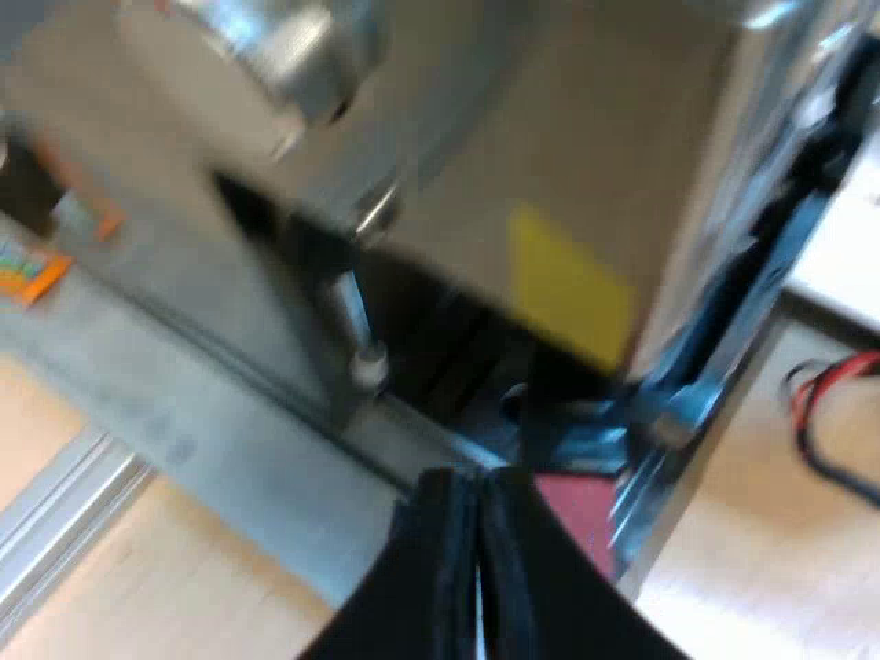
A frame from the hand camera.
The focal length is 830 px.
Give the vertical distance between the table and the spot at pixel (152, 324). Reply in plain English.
Its height is 0.047 m.
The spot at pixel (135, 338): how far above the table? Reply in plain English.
Its height is 0.048 m.
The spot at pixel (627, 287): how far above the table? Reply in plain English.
It's 0.253 m up.
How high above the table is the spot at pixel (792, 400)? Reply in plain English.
Its height is 0.000 m.
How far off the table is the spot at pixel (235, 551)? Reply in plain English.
Its height is 0.000 m.
